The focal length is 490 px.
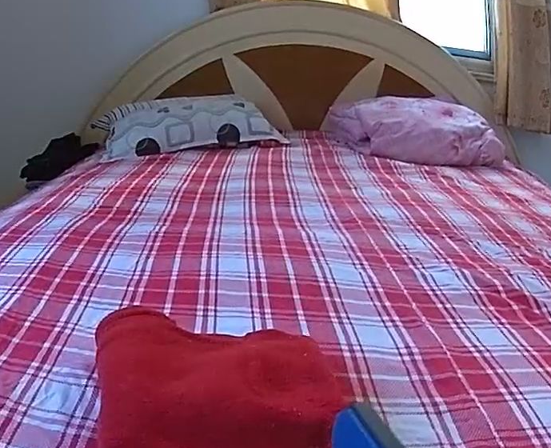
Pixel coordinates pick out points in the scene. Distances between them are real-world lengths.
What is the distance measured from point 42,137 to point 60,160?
39.5cm

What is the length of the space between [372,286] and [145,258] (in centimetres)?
35.1

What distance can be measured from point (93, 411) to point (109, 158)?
122.2cm

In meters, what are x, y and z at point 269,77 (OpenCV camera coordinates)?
(-0.004, -0.618, 2.038)

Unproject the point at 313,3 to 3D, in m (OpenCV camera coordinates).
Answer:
(0.207, -0.916, 1.937)

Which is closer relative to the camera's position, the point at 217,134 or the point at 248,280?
the point at 248,280

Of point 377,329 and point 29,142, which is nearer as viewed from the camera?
point 377,329

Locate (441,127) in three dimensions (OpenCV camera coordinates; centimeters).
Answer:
(59.2, -33.3, 163.5)

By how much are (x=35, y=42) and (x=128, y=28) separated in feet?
1.51

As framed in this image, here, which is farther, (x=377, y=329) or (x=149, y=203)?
(x=149, y=203)

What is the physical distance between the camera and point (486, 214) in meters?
1.10

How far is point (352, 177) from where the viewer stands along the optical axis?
1309mm

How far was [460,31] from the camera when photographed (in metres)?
2.08

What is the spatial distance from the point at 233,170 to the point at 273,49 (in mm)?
890

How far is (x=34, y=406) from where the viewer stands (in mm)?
396

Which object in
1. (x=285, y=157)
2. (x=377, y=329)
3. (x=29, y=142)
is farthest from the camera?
(x=29, y=142)

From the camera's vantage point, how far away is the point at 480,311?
2.118 ft

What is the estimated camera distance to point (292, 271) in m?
0.73

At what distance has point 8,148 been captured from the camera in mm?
2140

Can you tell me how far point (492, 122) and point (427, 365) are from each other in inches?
72.40

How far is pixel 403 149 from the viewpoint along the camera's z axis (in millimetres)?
1599

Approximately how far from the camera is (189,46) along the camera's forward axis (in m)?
1.99

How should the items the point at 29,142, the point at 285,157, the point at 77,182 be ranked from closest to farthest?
the point at 77,182, the point at 285,157, the point at 29,142
